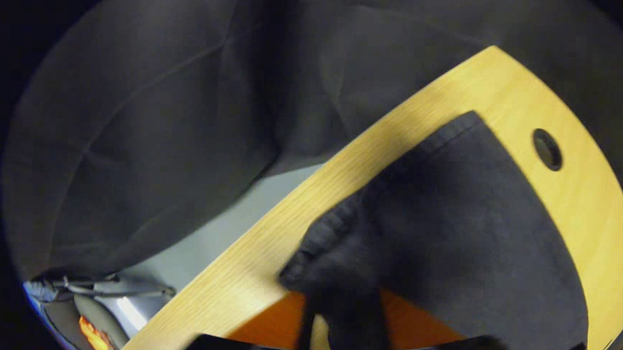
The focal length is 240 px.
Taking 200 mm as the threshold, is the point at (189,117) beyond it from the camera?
Yes.

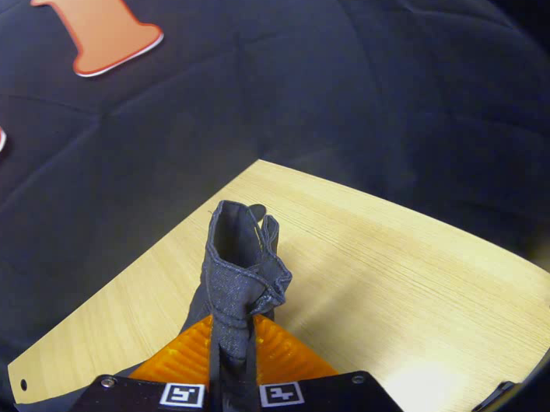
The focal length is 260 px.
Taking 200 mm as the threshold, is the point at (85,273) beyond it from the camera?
Yes.

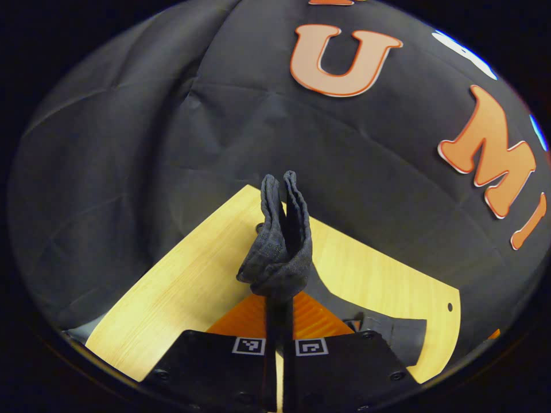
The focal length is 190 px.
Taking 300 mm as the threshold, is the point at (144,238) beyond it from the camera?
Yes.

